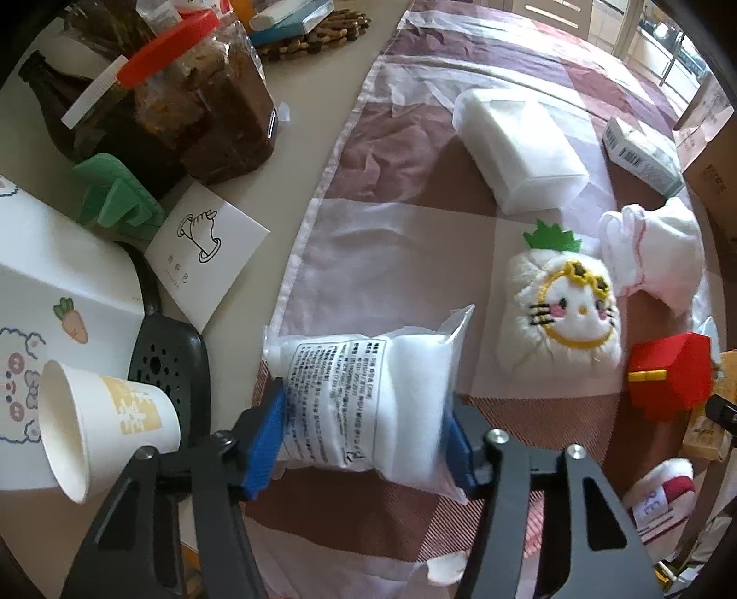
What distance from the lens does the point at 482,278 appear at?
144 mm

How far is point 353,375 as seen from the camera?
0.096 meters

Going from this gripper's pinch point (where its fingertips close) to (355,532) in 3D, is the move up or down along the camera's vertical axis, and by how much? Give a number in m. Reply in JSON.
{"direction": "down", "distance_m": 0.088}

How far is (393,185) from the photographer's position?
164 mm

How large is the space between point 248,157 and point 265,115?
0.035 metres

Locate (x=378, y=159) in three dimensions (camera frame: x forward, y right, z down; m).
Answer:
(0.170, 0.011, -0.100)

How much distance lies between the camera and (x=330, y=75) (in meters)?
0.206

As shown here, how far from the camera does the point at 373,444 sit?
8.9 centimetres

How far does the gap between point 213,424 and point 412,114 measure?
0.256m

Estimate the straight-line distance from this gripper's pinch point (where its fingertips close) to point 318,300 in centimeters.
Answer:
5.2

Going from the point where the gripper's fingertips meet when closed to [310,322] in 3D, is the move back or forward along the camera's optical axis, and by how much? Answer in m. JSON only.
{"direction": "forward", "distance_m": 0.021}

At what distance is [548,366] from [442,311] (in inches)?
2.42

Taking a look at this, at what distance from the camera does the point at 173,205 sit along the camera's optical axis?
190mm

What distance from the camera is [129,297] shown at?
0.478 ft

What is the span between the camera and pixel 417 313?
5.71 inches

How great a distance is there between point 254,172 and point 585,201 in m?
0.245

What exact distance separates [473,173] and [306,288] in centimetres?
12.8

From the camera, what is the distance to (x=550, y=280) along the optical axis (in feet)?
0.355

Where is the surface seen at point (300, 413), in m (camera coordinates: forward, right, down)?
(0.098, -0.022, 0.038)

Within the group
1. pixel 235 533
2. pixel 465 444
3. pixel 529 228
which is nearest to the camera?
pixel 235 533

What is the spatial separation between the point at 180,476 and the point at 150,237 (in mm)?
211

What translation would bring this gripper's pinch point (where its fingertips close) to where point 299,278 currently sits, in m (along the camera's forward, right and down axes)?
(0.028, -0.035, -0.052)

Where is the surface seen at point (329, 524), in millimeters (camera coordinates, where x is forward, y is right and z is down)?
(125, -18, 119)

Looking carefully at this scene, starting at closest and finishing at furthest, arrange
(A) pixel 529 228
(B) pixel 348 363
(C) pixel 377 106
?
(B) pixel 348 363, (A) pixel 529 228, (C) pixel 377 106

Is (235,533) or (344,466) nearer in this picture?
(235,533)

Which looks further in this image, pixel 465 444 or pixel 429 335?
pixel 429 335

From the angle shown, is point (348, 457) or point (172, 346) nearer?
point (348, 457)
